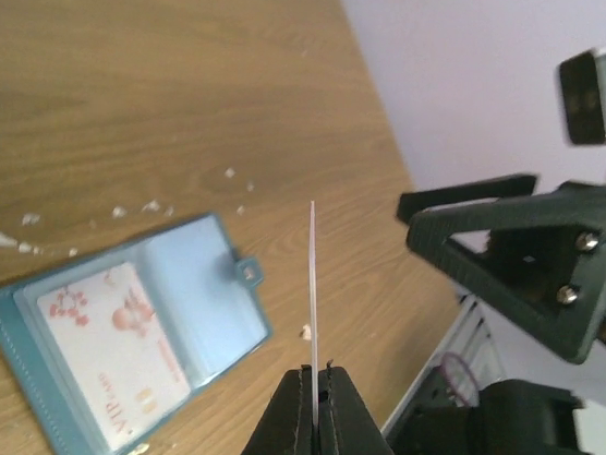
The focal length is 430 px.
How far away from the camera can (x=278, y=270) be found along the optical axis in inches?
14.14

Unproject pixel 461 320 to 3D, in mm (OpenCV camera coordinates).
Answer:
(235, 137, 621)

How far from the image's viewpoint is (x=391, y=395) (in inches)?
16.98

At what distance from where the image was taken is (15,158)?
0.759ft

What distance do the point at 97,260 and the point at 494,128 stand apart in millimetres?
543

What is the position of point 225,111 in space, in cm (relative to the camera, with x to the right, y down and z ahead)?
(-6.6, -9.8, 36.7)

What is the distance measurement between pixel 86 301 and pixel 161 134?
136 mm

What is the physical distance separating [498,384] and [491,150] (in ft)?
1.145

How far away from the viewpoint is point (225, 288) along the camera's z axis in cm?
29.7

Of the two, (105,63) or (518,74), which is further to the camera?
(518,74)

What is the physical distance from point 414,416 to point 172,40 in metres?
0.414

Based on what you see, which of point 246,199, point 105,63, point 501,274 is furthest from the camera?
point 246,199

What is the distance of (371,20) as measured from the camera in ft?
2.140

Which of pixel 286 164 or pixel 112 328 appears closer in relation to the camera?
pixel 112 328

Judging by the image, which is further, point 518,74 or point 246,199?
point 518,74

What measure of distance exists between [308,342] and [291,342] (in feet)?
0.072

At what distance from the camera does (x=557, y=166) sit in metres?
0.560

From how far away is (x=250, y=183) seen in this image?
1.196 ft

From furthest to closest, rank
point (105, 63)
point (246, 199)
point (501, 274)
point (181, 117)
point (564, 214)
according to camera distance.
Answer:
point (246, 199)
point (181, 117)
point (105, 63)
point (501, 274)
point (564, 214)

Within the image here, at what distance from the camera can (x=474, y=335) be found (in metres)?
0.644

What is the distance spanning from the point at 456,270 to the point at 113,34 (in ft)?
0.918

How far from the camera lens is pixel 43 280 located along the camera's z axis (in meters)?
0.215

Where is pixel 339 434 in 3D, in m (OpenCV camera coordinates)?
(0.006, 0.031, 0.063)
